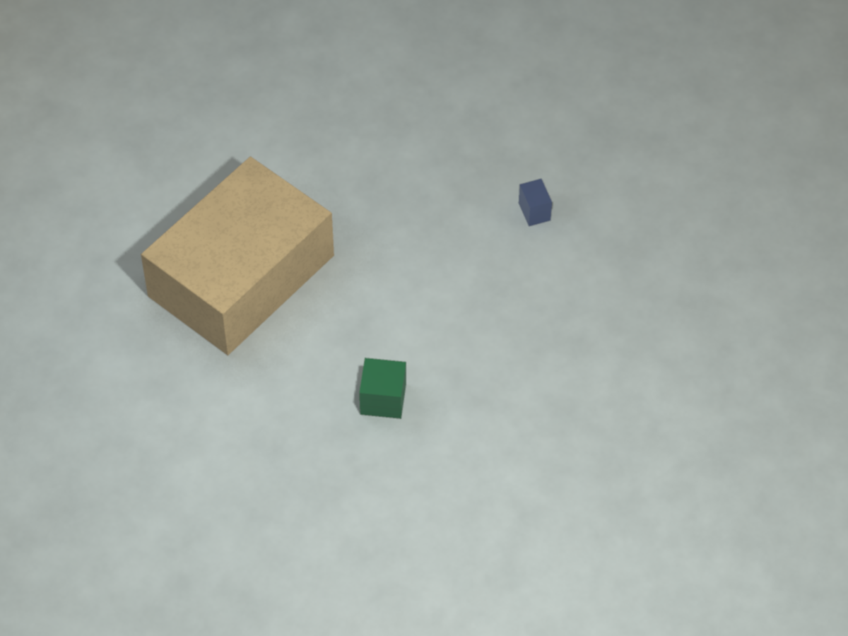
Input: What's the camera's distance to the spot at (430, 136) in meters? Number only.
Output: 3.17
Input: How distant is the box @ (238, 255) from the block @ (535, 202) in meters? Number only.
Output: 0.39
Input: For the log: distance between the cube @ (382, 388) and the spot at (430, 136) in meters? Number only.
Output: 0.43
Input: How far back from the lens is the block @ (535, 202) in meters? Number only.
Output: 3.06
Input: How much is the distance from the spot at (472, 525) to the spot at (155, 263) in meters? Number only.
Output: 0.51
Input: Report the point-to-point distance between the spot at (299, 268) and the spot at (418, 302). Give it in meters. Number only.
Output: 0.16
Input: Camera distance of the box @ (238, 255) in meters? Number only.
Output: 2.94
